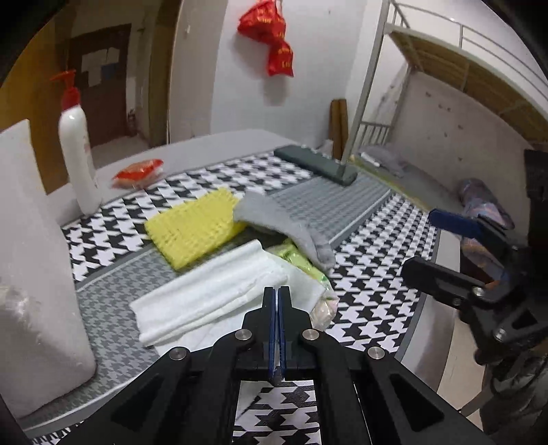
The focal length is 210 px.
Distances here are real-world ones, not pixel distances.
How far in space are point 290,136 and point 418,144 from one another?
1.28m

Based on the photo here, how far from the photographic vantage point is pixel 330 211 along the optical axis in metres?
0.28

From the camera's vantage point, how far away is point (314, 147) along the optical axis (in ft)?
6.82

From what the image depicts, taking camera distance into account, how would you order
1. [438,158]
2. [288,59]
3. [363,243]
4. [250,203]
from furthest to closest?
[438,158] → [288,59] → [363,243] → [250,203]

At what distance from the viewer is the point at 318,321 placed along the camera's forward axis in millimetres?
138

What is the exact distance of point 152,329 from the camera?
11.9 centimetres

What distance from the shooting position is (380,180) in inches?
48.15

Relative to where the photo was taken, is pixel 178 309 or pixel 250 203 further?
pixel 250 203

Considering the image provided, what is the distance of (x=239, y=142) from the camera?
1.429ft

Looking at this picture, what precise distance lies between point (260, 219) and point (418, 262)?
0.421 ft

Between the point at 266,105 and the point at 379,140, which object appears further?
the point at 379,140

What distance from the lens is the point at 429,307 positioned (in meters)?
0.18

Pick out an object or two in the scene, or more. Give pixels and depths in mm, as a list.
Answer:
- white towel (219, 297): 132 mm

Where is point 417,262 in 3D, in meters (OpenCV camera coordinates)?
(0.077, 0.013, 0.095)

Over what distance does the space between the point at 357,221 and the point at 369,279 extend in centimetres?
10.1

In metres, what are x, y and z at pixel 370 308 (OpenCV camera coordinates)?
(0.089, 0.066, 0.176)

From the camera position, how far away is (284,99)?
1405 mm

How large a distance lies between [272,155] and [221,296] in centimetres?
33.6
